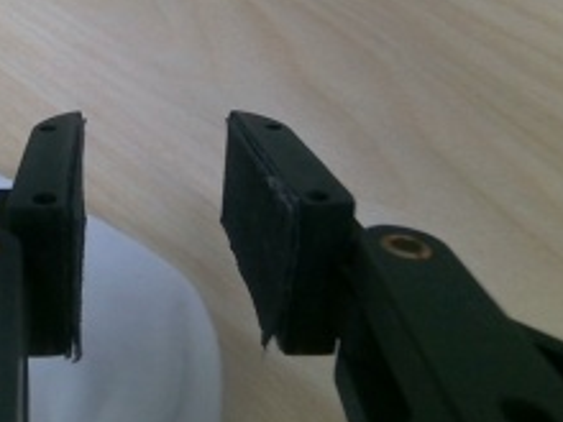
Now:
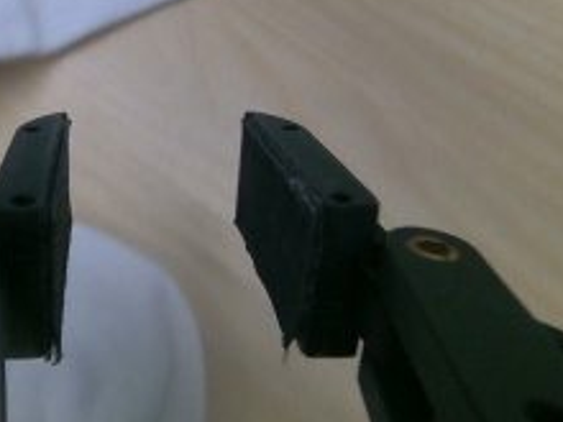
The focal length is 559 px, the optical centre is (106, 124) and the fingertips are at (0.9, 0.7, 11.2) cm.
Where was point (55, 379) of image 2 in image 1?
[75, 377]
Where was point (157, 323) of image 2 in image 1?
[171, 319]
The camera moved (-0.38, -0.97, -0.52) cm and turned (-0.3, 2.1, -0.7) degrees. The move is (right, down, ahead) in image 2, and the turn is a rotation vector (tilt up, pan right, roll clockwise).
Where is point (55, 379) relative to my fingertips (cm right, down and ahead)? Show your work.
Match in image 1: (75, 377)
Lens distortion: small
Without the rotation = (75, 377) rotated by (0.3, -2.1, 0.7) degrees = (51, 374)
Disparity in y = 374 - 379 = -5 px, too small to triangulate
Estimated depth ≈ 14.2 cm
Right of the camera = (x - centre x) * depth / focal length = (55 - 106) * 14.2 / 559 = -1.3 cm
Down from the camera = (y - centre y) * depth / focal length = (379 - 124) * 14.2 / 559 = 6.5 cm
From the fingertips = (right, down, depth) - fingertips = (-1.3, 6.5, 14.2) - (0.9, 0.7, 11.2) = (-2.2, 5.8, 3.0) cm
Is that point where the fingertips would close? no
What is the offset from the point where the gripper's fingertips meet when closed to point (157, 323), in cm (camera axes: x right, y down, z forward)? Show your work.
Match in image 1: (171, 319)
Lens distortion: small
Without the rotation = (171, 319) rotated by (0.3, -2.1, 0.7) degrees = (148, 316)
Disparity in x = 148 - 157 = -9 px, too small to triangulate
Estimated depth ≈ 14.4 cm
Right of the camera = (x - centre x) * depth / focal length = (157 - 106) * 14.4 / 559 = 1.3 cm
Down from the camera = (y - centre y) * depth / focal length = (323 - 124) * 14.4 / 559 = 5.1 cm
From the fingertips = (right, down, depth) - fingertips = (1.3, 5.1, 14.4) - (0.9, 0.7, 11.2) = (0.4, 4.4, 3.2) cm
Is that point where the fingertips would close? no
